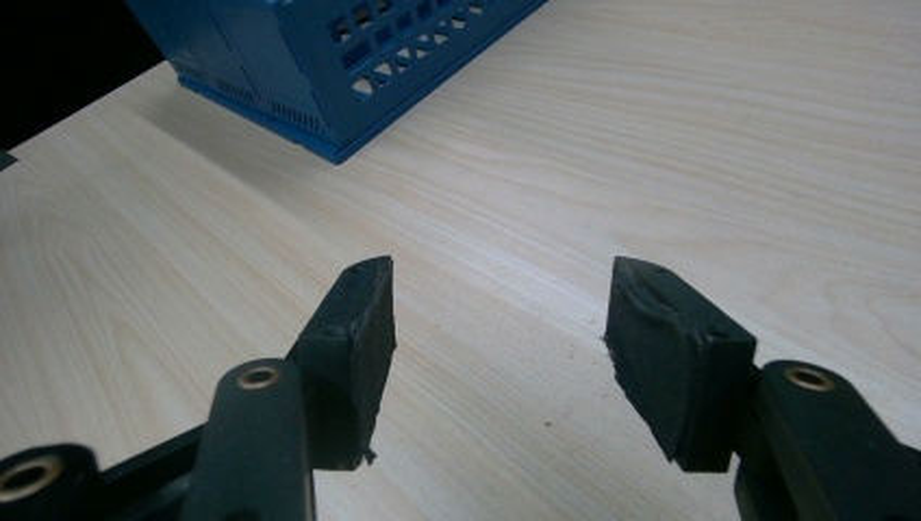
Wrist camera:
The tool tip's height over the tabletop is 7.4 cm.
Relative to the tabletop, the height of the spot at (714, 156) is 0.0 cm.
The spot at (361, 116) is 1.6 cm above the tabletop.
